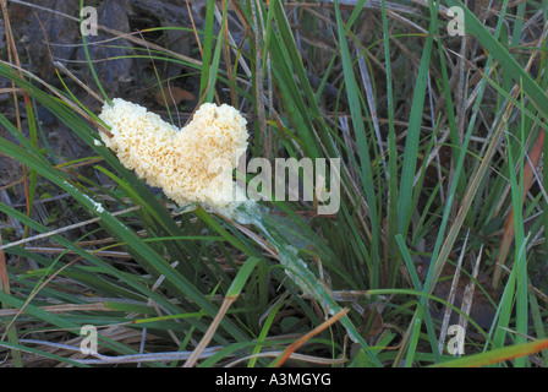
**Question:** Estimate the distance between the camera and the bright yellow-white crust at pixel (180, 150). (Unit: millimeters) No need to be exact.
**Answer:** 252 mm

